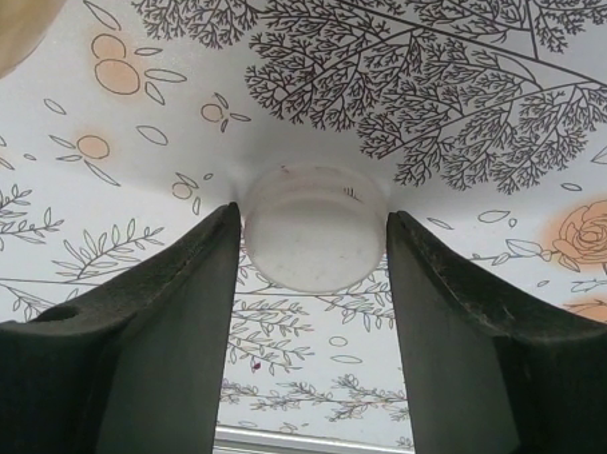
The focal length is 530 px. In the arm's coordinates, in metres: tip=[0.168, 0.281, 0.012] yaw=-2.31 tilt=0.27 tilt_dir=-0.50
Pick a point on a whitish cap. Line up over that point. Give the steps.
Whitish cap: at (313, 241)
Where the gripper would land: (312, 219)
Error right in the picture ~ 0.002 m
Error up in the picture ~ 0.004 m
Picture right, in the arm's axes = (cos(yaw), sin(yaw)) = (cos(-2.31), sin(-2.31)) = (-0.674, -0.739)
Picture up, in the arm's axes = (-sin(yaw), cos(yaw)) = (0.739, -0.674)
Move = error right * picture right + error up * picture up = 0.002 * (-0.674, -0.739) + 0.004 * (0.739, -0.674) = (0.002, -0.004) m
Target = tip + move = (0.168, 0.281) + (0.002, -0.004) = (0.170, 0.277) m
Length of the move = sqrt(0.002**2 + (-0.004)**2) = 0.004 m
Lined up already (within 0.02 m)? 0.004 < 0.02, so yes
